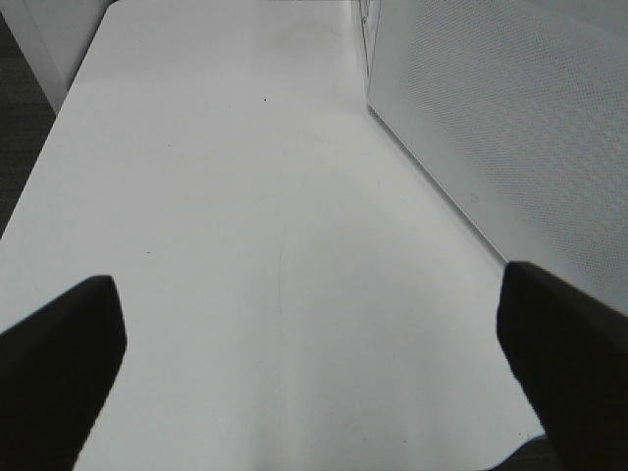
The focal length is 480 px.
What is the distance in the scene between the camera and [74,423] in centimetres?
9.9

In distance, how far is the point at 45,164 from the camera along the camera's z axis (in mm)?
500

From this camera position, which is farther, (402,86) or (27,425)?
(402,86)

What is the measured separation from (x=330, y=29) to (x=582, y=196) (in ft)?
1.45

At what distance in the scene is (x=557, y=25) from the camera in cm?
28.7

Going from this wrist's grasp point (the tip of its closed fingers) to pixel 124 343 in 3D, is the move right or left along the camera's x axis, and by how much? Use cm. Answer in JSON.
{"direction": "left", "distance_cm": 4.8}

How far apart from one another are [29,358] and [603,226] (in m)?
0.32

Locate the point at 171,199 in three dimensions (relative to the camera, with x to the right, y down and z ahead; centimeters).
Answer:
(-13.6, -1.4, 46.9)

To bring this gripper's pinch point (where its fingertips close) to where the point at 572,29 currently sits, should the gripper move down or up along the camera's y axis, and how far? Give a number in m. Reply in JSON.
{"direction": "up", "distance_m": 0.137}

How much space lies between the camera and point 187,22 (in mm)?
669

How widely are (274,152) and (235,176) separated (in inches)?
1.99

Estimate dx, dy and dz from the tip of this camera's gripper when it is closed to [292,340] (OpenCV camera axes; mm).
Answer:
(-15, 67, 258)

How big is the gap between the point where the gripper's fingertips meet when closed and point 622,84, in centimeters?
24.3

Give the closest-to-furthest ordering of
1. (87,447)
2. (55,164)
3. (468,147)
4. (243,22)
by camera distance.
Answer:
(87,447) → (468,147) → (55,164) → (243,22)

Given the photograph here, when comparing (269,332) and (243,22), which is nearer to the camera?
(269,332)

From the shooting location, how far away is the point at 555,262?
0.36 meters

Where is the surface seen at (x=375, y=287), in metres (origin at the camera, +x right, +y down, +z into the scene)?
(0.053, 0.062, 0.408)

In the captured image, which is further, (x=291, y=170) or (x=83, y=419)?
(x=291, y=170)

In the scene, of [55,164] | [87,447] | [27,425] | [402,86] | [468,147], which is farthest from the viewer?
[55,164]

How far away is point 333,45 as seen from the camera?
24.94 inches

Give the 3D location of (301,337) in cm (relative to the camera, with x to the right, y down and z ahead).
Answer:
(-0.8, 9.7, 38.0)

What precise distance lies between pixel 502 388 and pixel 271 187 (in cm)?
26.6

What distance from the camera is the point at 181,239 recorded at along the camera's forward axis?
0.44 meters

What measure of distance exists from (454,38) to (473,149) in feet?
0.29

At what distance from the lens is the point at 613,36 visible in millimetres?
258

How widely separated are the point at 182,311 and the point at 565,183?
30.0 cm

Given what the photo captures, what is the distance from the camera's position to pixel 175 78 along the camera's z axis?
0.59 metres
